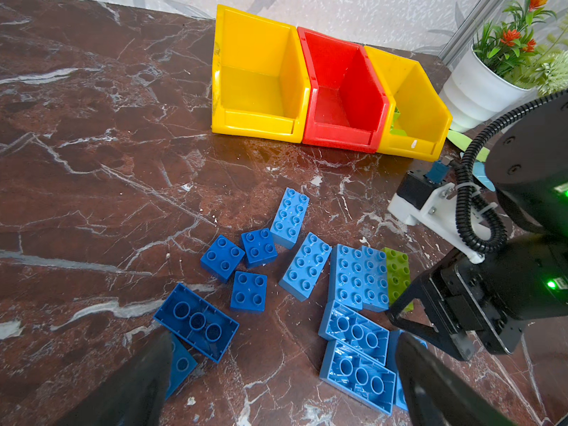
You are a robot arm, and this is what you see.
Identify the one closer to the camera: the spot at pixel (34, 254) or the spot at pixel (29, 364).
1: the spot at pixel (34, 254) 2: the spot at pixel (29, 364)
2
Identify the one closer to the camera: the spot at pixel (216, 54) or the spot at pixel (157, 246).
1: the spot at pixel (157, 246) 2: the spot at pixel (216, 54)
1
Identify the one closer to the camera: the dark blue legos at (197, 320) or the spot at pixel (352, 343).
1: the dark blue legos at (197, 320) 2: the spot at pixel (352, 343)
1
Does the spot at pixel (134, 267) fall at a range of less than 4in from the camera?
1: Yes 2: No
2
